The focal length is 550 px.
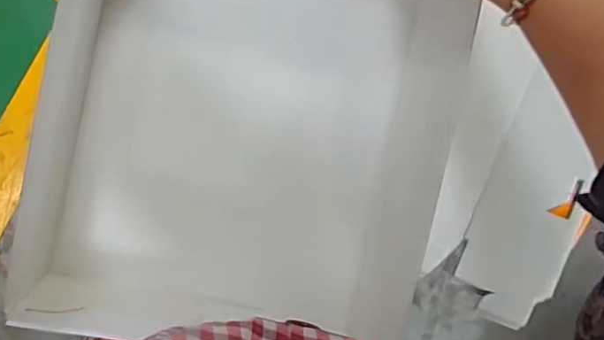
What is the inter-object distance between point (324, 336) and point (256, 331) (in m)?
0.045

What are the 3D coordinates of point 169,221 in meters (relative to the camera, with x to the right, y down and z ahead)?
(-0.130, 0.049, 0.520)

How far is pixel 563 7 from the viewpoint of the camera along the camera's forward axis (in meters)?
0.335

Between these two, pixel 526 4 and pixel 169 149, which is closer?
pixel 526 4

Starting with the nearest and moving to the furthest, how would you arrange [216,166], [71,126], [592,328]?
1. [592,328]
2. [71,126]
3. [216,166]

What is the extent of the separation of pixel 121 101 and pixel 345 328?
11.98 inches

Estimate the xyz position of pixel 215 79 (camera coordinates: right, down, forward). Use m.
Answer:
(-0.085, -0.088, 0.515)

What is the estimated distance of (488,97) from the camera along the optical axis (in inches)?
22.33

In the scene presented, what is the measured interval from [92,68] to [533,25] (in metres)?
0.363

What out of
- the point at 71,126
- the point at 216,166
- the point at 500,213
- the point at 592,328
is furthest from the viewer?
the point at 500,213

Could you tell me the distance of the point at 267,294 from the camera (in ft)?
1.787

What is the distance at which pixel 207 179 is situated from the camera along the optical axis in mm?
529

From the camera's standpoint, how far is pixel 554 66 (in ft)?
1.160

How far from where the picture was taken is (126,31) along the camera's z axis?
47.8 centimetres

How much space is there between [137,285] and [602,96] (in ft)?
1.300

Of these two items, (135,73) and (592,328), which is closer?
(592,328)

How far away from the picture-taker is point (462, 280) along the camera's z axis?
0.586 m

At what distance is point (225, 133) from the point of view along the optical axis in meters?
0.528

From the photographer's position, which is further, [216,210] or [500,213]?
[500,213]

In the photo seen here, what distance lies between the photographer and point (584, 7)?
330 millimetres

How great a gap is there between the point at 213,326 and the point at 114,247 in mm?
224

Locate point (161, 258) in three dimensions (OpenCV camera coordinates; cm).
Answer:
(-13.6, 8.4, 51.6)

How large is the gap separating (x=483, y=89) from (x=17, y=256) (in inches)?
17.94
